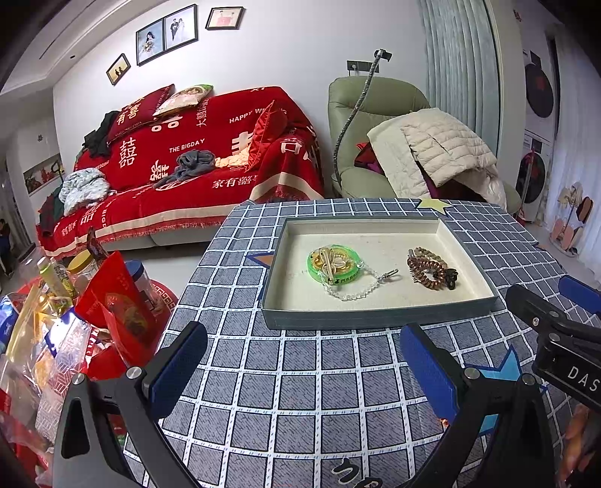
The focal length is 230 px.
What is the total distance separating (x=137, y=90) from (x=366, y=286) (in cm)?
251.1

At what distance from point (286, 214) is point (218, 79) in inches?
68.43

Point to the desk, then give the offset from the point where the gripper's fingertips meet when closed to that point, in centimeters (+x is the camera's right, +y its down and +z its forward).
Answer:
(301, 375), offset (-0.2, 8.2, 7.6)

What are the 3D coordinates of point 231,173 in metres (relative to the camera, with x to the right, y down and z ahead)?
(-0.379, -0.438, 1.123)

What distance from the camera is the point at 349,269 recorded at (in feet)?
1.002

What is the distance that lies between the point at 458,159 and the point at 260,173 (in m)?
0.780

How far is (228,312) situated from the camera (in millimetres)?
281

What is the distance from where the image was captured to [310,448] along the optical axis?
0.479ft

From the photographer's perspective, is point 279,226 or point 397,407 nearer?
point 397,407

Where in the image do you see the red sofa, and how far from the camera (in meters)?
(210, 169), 1.244 meters

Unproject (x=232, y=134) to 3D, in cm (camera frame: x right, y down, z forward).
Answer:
(-48.9, -85.1, 139.3)

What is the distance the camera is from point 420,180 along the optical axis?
26.63 inches

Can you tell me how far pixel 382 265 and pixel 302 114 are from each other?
152.6cm

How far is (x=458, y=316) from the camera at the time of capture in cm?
22.9

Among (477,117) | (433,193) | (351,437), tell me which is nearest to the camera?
(351,437)

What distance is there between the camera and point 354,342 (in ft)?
0.765

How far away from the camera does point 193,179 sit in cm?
112.0

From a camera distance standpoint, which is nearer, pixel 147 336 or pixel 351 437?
pixel 351 437

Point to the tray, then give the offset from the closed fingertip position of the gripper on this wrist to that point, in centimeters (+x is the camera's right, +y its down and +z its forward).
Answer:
(376,319), offset (7.8, 3.2, 10.2)

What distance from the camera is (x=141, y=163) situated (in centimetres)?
143.1
